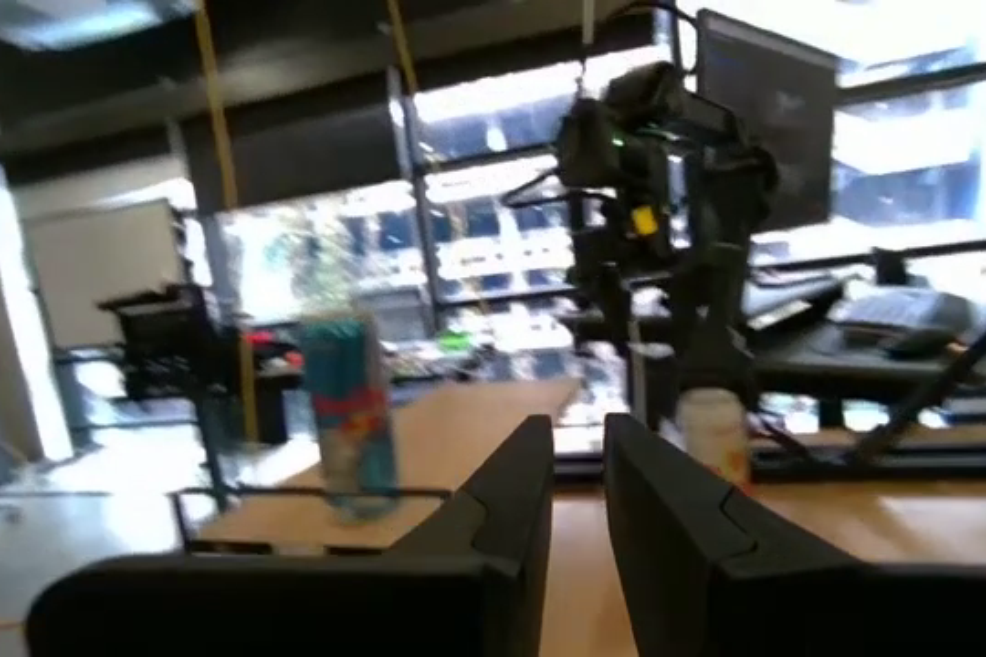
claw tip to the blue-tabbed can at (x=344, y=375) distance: 27.5 centimeters.
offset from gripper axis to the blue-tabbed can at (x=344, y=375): Left by 11.7 centimeters; down by 9.0 centimeters.
